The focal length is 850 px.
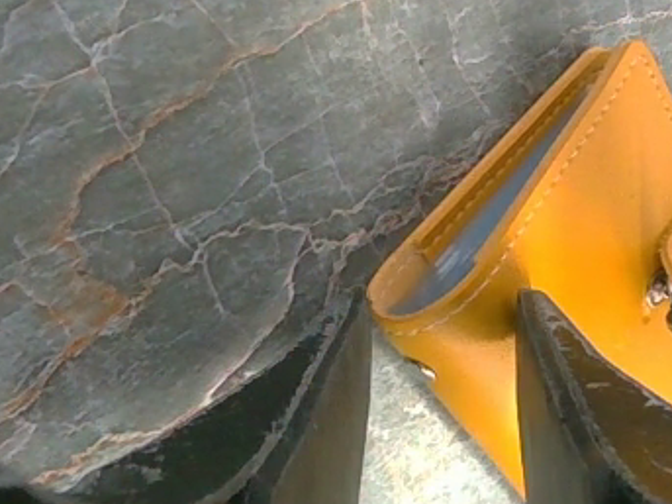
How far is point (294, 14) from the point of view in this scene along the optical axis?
13.1cm

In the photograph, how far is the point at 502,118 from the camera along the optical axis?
0.160 metres

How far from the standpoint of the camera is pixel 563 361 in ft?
0.346

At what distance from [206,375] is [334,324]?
27 millimetres

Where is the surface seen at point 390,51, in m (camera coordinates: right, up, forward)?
(0.010, 0.034, 0.143)

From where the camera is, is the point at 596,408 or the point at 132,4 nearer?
the point at 596,408

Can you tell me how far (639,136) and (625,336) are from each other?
4.2 cm

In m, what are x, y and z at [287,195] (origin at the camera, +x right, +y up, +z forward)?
(-0.008, 0.009, 0.140)

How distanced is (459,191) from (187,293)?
5.4cm

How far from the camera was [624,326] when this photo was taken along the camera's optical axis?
0.171m

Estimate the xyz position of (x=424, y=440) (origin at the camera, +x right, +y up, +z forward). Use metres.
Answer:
(0.018, -0.038, 0.174)

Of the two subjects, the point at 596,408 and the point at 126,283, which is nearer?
the point at 596,408

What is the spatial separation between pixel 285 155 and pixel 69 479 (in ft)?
0.192

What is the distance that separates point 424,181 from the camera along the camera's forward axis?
6.08 inches

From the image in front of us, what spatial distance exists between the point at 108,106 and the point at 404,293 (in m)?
0.060

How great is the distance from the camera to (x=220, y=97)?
5.07 inches

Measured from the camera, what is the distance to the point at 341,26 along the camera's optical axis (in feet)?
0.446

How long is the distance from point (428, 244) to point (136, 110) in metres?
0.059

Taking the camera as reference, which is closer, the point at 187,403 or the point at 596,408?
the point at 596,408

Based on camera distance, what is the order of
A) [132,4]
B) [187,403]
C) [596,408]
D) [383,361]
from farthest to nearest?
[383,361] > [187,403] > [132,4] > [596,408]

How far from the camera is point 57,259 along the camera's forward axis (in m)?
0.124

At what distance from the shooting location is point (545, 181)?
148 millimetres

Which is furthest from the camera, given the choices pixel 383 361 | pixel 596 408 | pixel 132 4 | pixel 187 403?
pixel 383 361
